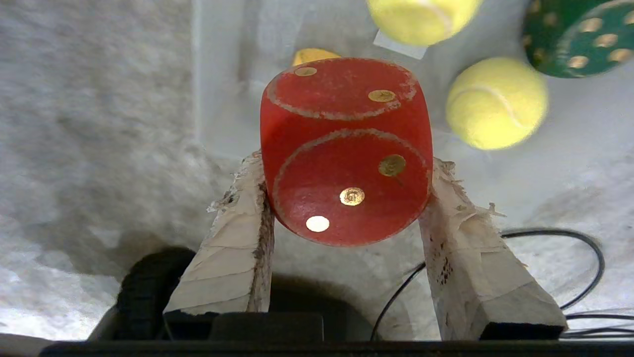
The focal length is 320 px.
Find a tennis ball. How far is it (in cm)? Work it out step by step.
Position in the image: (498, 92)
Edge pixels: (455, 81), (537, 126)
Span in pixels = √((537 − 455)² + (126 − 81)²) = 94 px
Real span ≈ 6.2 cm
Distance from the camera = focal length × real span ÷ span in pixels = 320 × 6.2 ÷ 94 = 21.1 cm
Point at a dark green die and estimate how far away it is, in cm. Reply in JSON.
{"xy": [577, 38], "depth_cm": 17.4}
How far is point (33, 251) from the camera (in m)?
0.483
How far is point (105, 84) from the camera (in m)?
0.271
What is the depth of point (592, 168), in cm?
31.1
